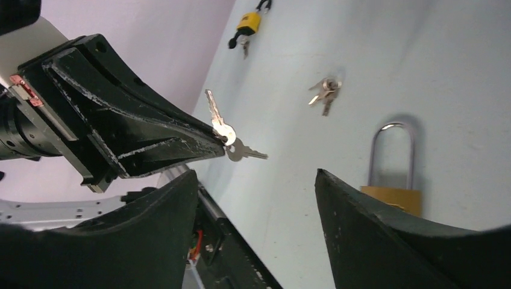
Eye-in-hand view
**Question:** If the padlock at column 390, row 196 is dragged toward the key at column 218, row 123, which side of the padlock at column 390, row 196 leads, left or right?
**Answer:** left

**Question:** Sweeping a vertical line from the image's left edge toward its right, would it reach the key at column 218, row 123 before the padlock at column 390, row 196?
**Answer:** yes

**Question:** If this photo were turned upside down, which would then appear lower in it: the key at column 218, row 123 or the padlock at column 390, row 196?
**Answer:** the key

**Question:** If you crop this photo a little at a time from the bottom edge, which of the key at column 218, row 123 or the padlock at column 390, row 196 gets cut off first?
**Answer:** the padlock

